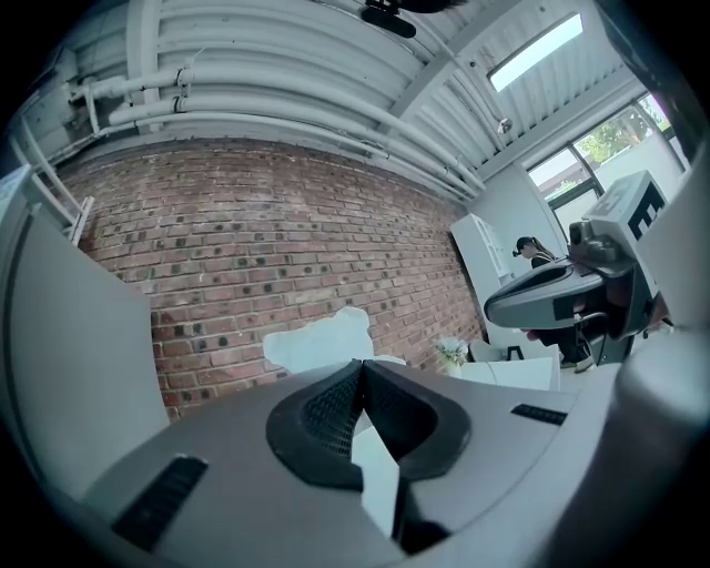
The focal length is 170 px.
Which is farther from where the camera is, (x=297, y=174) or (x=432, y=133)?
(x=432, y=133)

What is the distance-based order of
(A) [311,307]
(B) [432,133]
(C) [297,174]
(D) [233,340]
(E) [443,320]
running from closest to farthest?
1. (D) [233,340]
2. (A) [311,307]
3. (C) [297,174]
4. (E) [443,320]
5. (B) [432,133]

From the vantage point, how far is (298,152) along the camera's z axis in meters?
0.92

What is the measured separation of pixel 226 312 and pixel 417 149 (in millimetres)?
1876

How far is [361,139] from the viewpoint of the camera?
102.6cm

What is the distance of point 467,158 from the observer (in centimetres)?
178.7

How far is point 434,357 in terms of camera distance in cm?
96.6

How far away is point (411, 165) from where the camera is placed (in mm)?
1361

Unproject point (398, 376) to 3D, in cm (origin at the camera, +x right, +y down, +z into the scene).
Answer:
(2.3, 5.2, 8.5)

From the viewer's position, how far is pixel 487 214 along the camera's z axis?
6.863 ft

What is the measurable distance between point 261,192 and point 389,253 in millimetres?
804

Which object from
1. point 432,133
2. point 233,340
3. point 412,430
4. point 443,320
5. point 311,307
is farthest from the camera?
point 432,133

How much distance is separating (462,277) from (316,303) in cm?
141.8

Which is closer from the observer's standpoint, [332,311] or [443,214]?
[332,311]

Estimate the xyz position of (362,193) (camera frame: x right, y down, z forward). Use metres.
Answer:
(0.037, -0.623, 1.089)

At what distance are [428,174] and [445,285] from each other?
3.976ft

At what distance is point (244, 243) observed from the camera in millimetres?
617

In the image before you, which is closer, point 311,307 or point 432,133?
point 311,307

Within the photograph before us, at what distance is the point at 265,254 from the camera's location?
652mm

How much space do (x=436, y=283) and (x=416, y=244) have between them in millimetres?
333

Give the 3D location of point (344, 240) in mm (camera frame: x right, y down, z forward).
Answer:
(-67, -230, 886)

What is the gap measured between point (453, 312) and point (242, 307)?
1.37 metres

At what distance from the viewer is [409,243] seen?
1.18m
